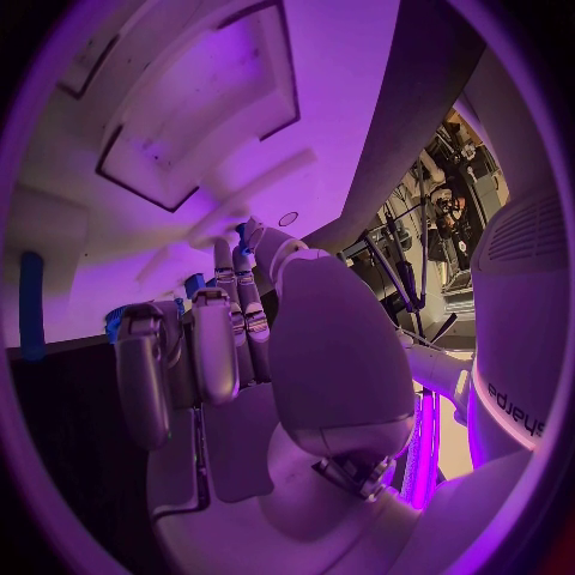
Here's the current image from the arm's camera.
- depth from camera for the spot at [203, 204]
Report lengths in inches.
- 3.6 inches or so.
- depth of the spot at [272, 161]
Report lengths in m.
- Roughly 0.090 metres from the viewpoint.
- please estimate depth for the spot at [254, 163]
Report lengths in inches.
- About 3.4 inches from the camera.
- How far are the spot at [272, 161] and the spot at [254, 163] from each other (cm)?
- I get 1.2 centimetres.
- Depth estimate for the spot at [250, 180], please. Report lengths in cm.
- It's about 9.5 centimetres away.
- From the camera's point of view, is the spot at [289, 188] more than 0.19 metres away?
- No
